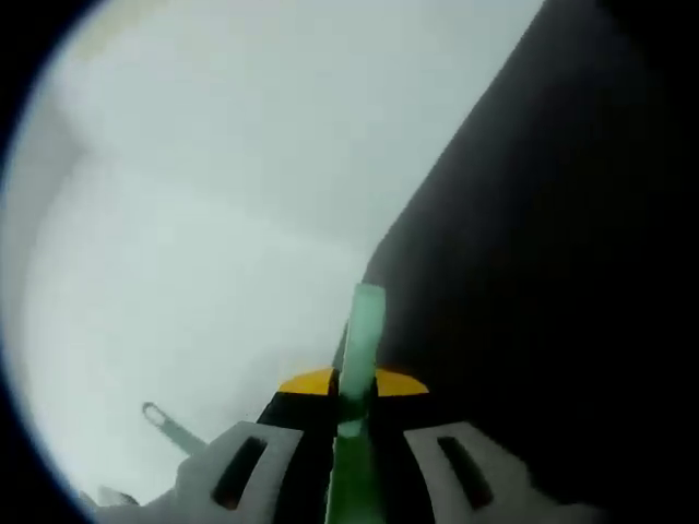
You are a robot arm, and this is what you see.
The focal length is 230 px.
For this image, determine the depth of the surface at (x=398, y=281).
10.1 inches

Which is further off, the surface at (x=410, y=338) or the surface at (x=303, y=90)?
the surface at (x=303, y=90)

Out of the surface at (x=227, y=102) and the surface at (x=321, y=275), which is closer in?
the surface at (x=227, y=102)

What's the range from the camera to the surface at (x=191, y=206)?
20.5 inches

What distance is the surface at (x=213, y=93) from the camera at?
8.5 inches

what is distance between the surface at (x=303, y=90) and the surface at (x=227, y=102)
5.0 inches

